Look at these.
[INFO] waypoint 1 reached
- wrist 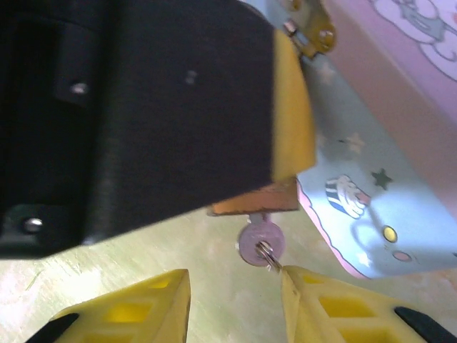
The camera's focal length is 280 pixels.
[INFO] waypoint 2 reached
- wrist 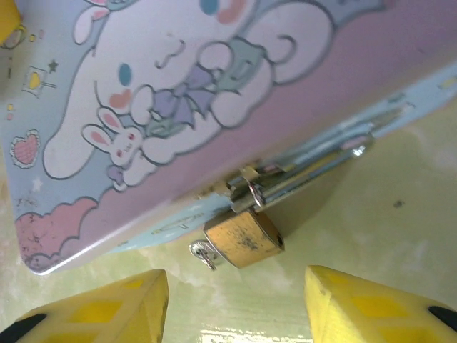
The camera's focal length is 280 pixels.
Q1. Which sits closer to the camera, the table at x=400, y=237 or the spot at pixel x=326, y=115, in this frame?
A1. spot at pixel x=326, y=115

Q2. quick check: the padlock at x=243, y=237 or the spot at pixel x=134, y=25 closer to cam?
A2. spot at pixel x=134, y=25

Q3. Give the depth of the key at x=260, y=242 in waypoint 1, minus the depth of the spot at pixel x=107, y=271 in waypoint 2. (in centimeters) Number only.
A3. -8.7

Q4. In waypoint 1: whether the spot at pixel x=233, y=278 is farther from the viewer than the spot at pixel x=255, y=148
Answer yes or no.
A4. yes

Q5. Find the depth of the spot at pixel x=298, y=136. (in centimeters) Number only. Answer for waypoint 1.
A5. 6.5

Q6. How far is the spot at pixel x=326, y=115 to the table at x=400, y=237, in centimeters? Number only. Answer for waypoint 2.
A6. 8.0

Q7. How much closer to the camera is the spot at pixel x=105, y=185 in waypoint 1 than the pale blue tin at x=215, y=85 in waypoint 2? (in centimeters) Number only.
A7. 3.0

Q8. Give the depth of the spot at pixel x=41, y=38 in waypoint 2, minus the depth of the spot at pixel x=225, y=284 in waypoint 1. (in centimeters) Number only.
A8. -4.1

